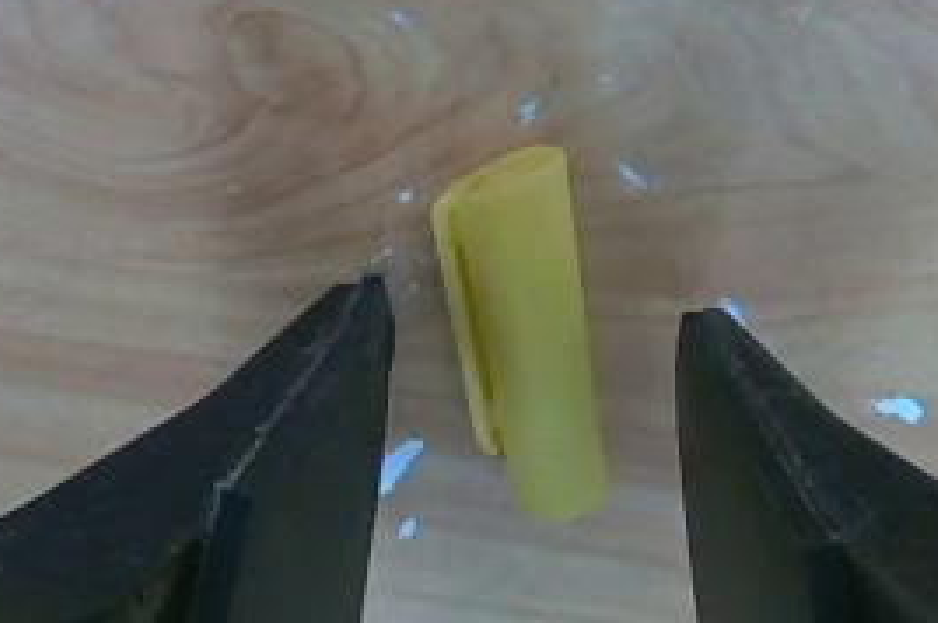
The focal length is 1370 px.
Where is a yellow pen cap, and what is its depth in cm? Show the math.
Position in the image: (502, 218)
Endpoints: (456, 346), (585, 328)
Apparent size = √((585 − 456)² + (346 − 328)²) = 130 px
True size ≈ 1.4 cm
Depth = focal length × true size ÷ apparent size = 1370 × 1.4 ÷ 130 = 14.8 cm
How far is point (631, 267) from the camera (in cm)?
15.4
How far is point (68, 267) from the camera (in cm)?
14.4
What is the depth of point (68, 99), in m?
0.14
